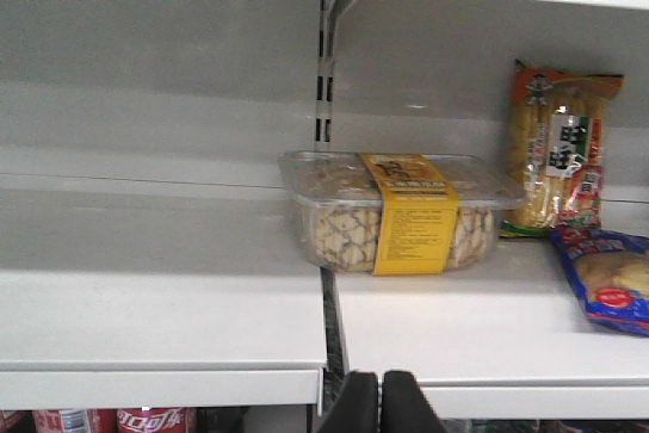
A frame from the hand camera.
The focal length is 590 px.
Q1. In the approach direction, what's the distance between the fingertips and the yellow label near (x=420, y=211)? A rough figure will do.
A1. Around 17 inches.

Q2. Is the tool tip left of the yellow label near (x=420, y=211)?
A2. Yep.

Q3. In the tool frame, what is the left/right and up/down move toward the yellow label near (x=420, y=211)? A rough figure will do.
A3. Right by 2 inches, down by 3 inches.

